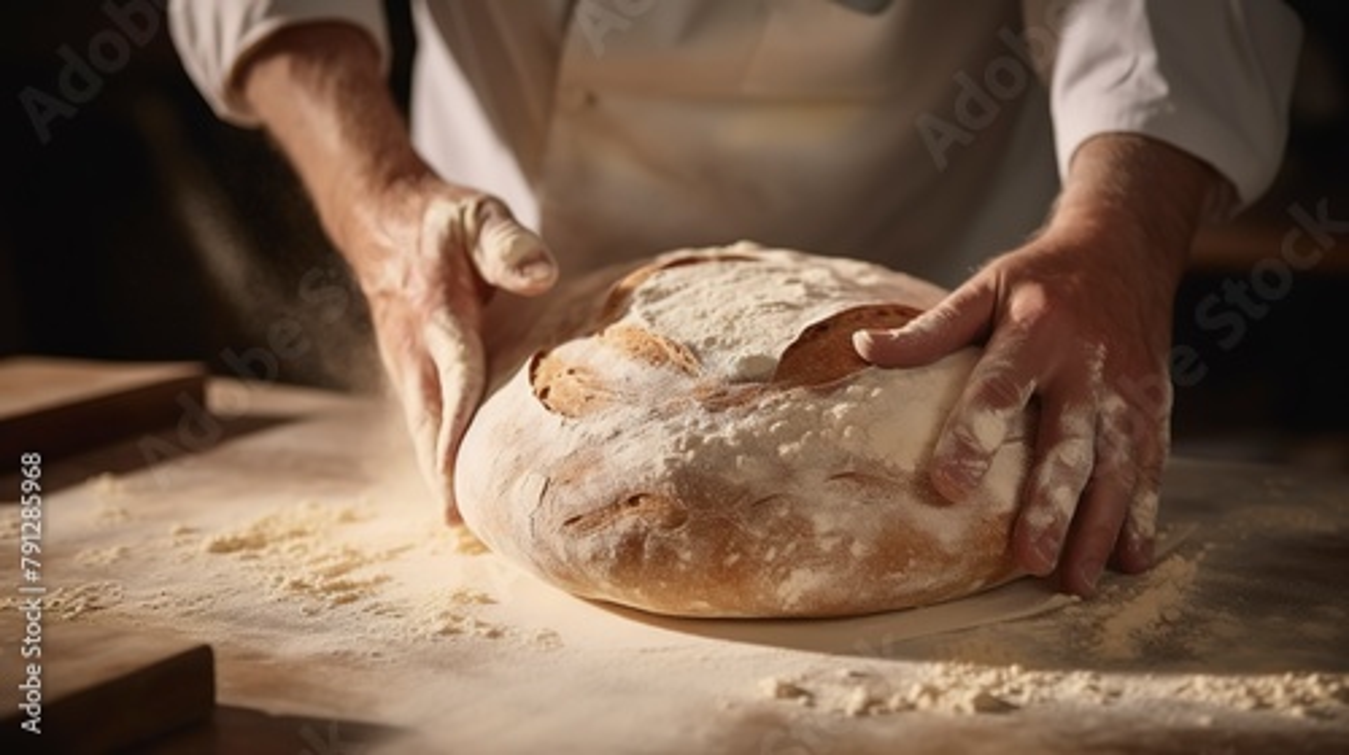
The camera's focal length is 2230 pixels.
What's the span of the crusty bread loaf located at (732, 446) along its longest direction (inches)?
Approximately 11.4 inches.
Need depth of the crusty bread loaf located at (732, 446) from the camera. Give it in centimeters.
Estimated at 116.1 centimeters.
